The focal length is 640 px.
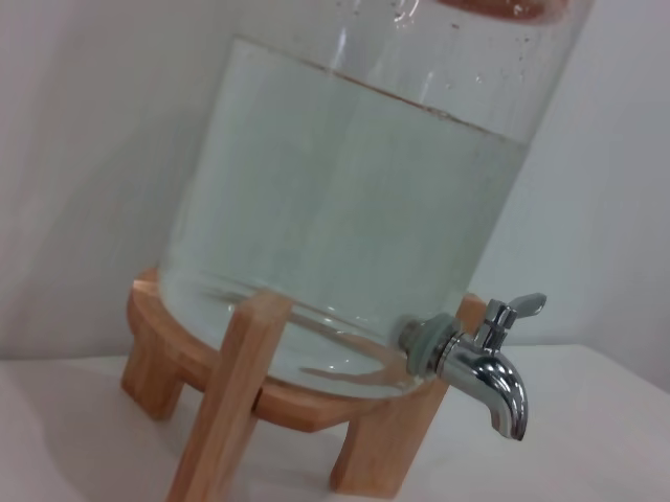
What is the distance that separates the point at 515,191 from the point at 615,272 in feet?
0.894

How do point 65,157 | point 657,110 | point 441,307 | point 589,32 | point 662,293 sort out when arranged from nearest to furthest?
point 441,307
point 65,157
point 589,32
point 657,110
point 662,293

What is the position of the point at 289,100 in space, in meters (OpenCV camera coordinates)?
(-0.016, -0.062, 0.257)

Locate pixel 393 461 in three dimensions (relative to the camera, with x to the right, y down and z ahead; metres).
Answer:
(0.038, 0.122, 0.376)

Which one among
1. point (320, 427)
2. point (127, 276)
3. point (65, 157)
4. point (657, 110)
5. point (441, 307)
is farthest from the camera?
point (657, 110)

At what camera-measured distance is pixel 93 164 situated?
373 mm

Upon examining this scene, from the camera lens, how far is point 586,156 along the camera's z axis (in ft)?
2.203

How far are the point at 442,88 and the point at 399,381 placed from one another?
0.132 meters

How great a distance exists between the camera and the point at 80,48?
1.126 feet

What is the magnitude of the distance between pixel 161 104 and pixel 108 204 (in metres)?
0.069

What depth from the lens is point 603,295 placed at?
834 mm

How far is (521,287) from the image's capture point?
719 millimetres

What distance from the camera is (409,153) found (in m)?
0.254

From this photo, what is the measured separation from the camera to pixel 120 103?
1.201 ft

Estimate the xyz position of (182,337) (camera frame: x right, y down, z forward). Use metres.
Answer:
(-0.060, 0.035, 0.265)

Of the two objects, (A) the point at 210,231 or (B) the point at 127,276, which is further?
(B) the point at 127,276

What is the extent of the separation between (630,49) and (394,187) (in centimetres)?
48.8

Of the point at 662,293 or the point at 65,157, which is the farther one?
the point at 662,293

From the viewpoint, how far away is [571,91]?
610mm

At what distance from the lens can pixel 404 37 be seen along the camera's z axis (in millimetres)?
248

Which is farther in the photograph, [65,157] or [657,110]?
[657,110]

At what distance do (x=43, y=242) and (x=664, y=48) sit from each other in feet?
2.033

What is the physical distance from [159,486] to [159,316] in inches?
4.26
